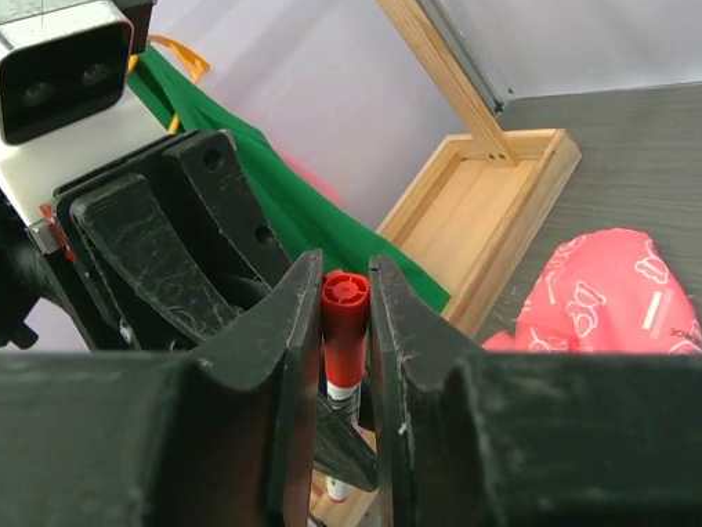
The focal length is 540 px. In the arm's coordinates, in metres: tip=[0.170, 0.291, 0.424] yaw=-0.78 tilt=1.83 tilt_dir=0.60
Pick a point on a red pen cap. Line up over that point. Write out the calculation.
Red pen cap: at (347, 291)
Spot straight below the gripper: below the image
Gap right in the image ≈ 0.008 m
Gap up in the image ≈ -0.023 m, ignoring height (the point only appears above the landing spot because of the viewpoint)
Image right, in the arm's axes = (cos(yaw), sin(yaw)) = (cos(-0.78), sin(-0.78)) = (0.711, -0.703)
Image up, in the arm's axes = (-sin(yaw), cos(yaw)) = (0.703, 0.711)
Move = gap right * image right + gap up * image up = 0.008 * (0.711, -0.703) + (-0.023) * (0.703, 0.711) = (-0.010, -0.022) m
Target = tip + move = (0.170, 0.291) + (-0.010, -0.022) = (0.160, 0.269) m
Distance to move = sqrt((-0.010)^2 + (-0.022)^2) = 0.024 m
Lined up already (within 0.02 m)? 0.024 >= 0.02, so no
